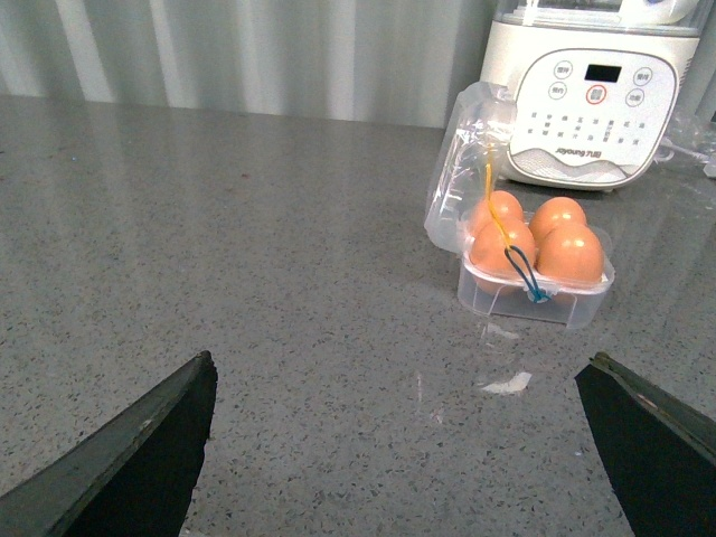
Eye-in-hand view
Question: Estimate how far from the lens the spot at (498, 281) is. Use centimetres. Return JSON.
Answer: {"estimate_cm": 28.9}

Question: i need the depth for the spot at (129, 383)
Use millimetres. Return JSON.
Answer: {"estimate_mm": 243}

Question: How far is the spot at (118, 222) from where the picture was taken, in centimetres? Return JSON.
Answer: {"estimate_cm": 40.6}

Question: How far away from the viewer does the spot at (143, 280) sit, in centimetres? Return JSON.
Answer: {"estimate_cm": 32.9}

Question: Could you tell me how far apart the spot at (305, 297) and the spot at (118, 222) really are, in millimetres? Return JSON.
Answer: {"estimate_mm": 211}

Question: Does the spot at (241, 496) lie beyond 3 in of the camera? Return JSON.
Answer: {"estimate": true}

